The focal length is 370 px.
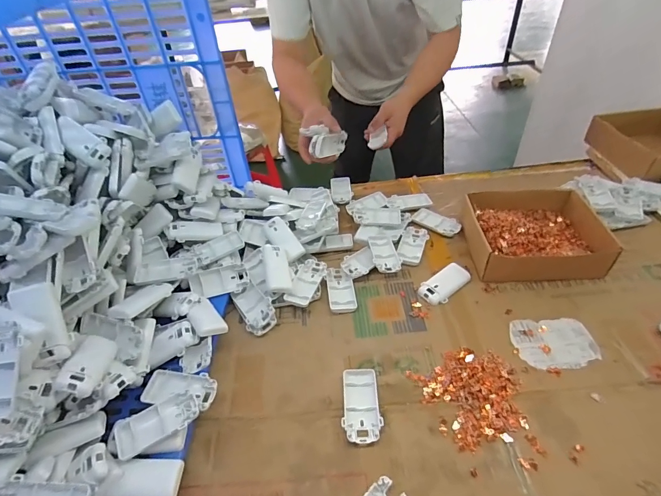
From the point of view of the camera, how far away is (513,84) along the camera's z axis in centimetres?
237.5

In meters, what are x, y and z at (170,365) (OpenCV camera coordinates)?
(-0.225, 0.165, 0.524)

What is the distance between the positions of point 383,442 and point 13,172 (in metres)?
0.597

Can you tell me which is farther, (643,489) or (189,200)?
(189,200)

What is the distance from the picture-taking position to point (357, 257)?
679 mm

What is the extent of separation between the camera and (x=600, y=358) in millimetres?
528

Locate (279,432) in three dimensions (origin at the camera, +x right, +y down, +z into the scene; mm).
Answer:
(-67, 242, 490)

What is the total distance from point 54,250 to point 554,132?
1.445 metres

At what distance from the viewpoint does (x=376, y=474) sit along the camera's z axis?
0.451 m

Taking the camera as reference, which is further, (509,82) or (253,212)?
(509,82)

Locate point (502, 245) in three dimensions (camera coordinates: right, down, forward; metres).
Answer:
(0.296, -0.004, 0.643)

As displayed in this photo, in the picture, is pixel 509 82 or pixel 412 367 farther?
pixel 509 82

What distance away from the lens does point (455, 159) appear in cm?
209.8

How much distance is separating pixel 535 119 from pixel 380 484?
1.351 metres

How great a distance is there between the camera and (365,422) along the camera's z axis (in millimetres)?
484

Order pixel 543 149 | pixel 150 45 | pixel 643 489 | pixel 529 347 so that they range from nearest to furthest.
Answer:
pixel 643 489 → pixel 529 347 → pixel 150 45 → pixel 543 149

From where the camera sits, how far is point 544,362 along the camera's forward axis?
0.529 meters

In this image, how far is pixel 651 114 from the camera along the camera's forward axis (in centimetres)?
83.0

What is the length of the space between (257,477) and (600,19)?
58.11 inches

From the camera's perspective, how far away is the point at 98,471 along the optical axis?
0.401 m

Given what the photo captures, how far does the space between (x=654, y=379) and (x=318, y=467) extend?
46.2 centimetres

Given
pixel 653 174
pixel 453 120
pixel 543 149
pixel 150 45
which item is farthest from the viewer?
pixel 453 120

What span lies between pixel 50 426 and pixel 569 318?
721mm
